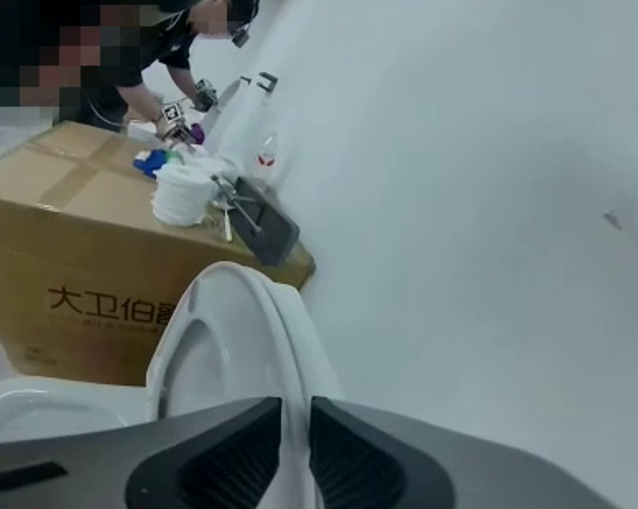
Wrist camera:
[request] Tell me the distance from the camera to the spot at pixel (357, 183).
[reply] about 57.1 cm
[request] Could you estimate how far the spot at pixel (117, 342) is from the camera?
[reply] about 51.4 cm
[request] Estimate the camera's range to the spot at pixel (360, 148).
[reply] about 59.0 cm
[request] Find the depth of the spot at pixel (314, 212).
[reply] about 69.3 cm
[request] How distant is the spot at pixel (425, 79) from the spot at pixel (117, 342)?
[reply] about 96.9 cm
